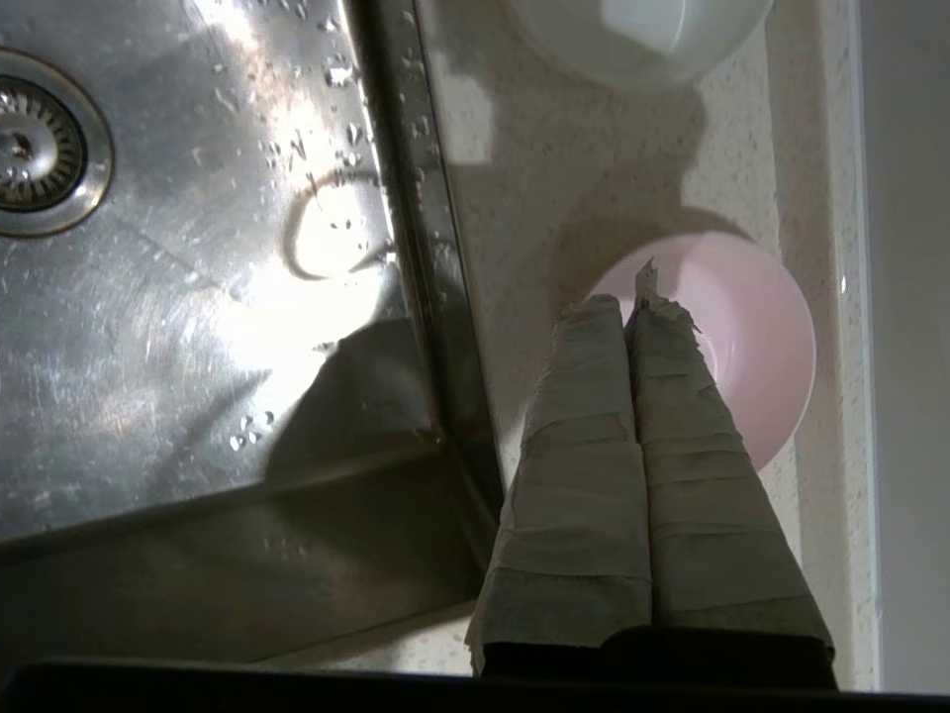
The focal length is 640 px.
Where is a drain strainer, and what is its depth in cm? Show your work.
Pixel: (19, 161)
Edges: (18, 53), (18, 236)
Size in pixels = 236 - 53 = 183 px
Real size ≈ 11.5 cm
Depth = focal length · real size / size in pixels = 640 · 11.5 / 183 = 40.2 cm
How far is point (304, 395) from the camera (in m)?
0.477
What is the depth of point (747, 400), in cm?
33.6
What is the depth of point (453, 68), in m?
0.274
